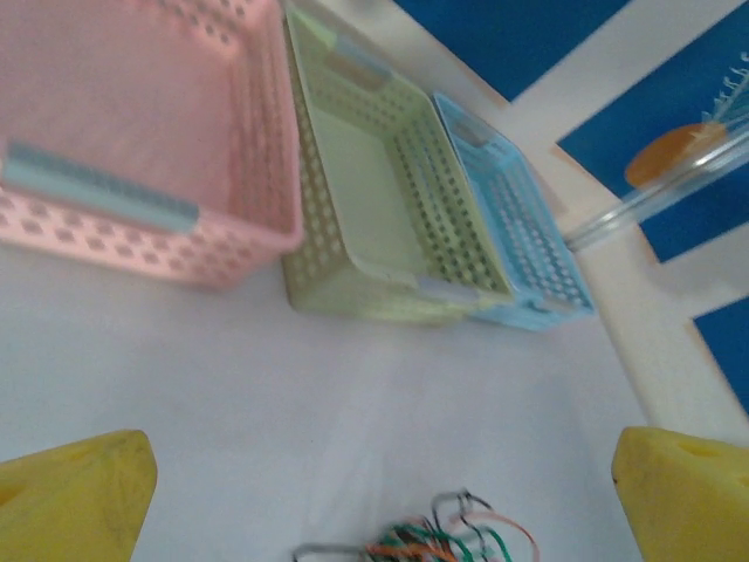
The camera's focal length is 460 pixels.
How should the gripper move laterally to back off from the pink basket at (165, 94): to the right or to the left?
Right
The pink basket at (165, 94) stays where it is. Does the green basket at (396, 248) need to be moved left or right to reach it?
Left
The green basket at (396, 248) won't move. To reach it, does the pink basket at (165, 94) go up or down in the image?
Down
